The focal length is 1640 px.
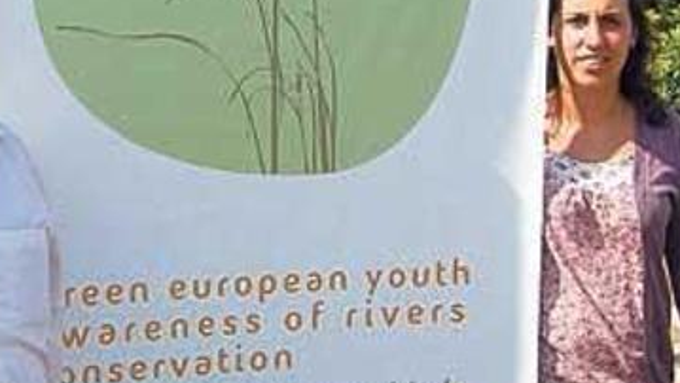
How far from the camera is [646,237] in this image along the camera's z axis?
3.05 metres

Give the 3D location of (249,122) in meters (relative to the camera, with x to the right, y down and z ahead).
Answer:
(-0.17, -0.13, 2.98)

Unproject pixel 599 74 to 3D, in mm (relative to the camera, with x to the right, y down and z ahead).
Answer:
(481, -217, 3109)

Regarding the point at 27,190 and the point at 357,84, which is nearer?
the point at 27,190

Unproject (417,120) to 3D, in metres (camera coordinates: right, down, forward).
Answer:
(0.14, -0.13, 3.11)

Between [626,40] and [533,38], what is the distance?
0.56ft

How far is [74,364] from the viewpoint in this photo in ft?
9.42

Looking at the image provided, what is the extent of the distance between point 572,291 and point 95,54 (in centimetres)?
101

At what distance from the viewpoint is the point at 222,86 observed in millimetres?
2958

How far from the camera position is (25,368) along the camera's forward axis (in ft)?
7.79

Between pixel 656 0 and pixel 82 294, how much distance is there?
8581mm

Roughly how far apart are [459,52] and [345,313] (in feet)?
1.76

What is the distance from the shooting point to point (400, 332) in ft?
10.3

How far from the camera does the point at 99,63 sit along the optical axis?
282cm

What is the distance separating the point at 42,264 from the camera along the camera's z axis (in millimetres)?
2438

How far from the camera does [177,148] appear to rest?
2.93 meters

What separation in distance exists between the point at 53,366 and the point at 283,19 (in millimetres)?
815

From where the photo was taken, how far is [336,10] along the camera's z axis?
303 centimetres

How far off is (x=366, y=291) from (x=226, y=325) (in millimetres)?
283
